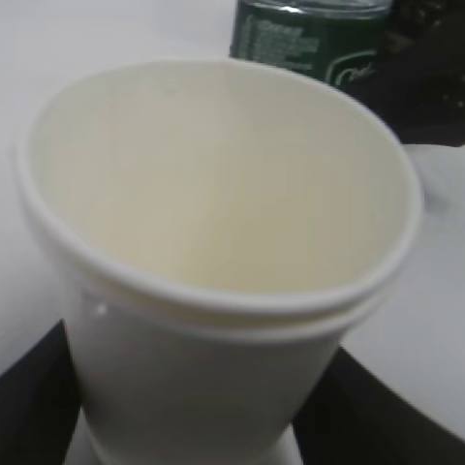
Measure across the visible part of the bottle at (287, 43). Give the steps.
Physical size: about 5.2 cm
Edges: (232, 43), (379, 43)
Apparent size = 379 - 232 = 147 px
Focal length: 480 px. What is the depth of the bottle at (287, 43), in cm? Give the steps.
Depth = focal length * physical size / apparent size = 480 * 5.2 / 147 = 17.0 cm
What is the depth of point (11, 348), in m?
0.131
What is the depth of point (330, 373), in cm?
9.4
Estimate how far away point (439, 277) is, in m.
0.166
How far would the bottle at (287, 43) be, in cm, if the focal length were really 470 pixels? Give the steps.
Depth = focal length * physical size / apparent size = 470 * 5.2 / 147 = 16.6 cm
